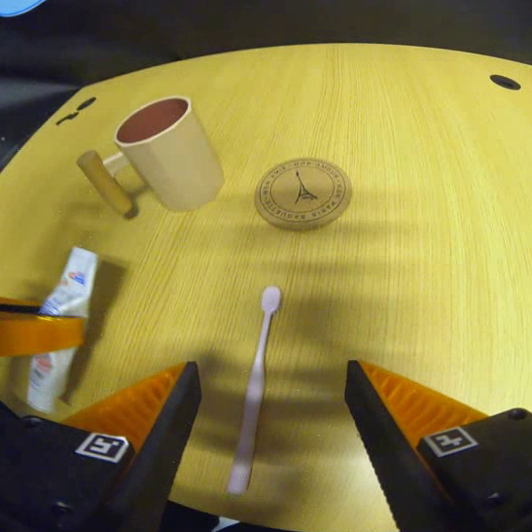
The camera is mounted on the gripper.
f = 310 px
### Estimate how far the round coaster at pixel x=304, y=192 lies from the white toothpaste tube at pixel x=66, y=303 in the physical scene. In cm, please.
Around 23.1 centimetres, point to point.

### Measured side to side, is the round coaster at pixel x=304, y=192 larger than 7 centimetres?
yes

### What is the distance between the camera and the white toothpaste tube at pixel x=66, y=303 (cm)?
The white toothpaste tube at pixel x=66, y=303 sits about 19.9 centimetres away.

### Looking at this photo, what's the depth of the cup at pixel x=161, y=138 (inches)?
The depth is 9.2 inches.

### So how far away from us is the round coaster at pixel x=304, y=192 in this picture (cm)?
Looks like 28.5 centimetres.

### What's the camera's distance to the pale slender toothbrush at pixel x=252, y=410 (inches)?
I'd estimate 7.1 inches.

